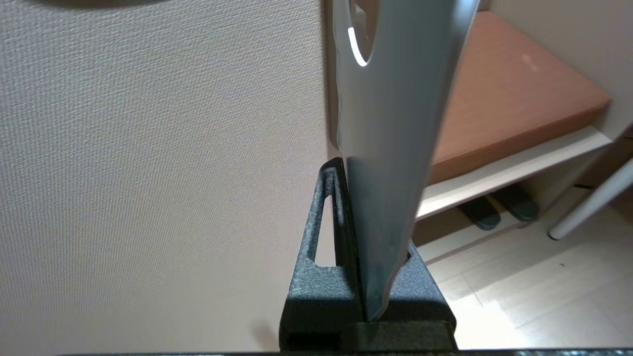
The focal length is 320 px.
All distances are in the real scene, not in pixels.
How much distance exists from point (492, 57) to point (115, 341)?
953mm

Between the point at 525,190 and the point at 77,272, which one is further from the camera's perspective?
the point at 525,190

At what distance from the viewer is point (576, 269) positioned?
3.309ft

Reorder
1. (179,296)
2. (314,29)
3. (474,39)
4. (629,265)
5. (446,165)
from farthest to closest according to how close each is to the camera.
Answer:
(629,265), (474,39), (446,165), (179,296), (314,29)

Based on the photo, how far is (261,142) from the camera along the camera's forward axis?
0.212 m

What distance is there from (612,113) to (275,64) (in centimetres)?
91.3

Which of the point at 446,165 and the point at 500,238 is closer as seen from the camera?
the point at 446,165

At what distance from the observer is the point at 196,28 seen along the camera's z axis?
144 millimetres

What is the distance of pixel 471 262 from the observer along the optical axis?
3.423ft

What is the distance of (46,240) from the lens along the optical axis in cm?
20.3

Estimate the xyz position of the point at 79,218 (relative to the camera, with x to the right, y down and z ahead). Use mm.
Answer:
(-148, 22, 200)

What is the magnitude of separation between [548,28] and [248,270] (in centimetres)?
95.1

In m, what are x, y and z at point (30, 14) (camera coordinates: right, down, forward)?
(-0.106, -0.062, 0.118)

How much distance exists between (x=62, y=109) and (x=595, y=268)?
1.356m

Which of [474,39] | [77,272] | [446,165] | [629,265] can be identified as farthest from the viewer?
[629,265]

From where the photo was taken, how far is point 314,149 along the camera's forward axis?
0.238m

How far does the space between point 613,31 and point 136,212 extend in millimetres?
959

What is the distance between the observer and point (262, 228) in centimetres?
29.2

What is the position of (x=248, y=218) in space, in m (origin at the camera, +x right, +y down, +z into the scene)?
(-0.056, 0.030, 0.271)

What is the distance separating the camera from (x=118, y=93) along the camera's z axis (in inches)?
5.98

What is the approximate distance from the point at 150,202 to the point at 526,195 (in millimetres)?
1168

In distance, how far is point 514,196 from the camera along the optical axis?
1057 millimetres

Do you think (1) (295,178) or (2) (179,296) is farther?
(2) (179,296)
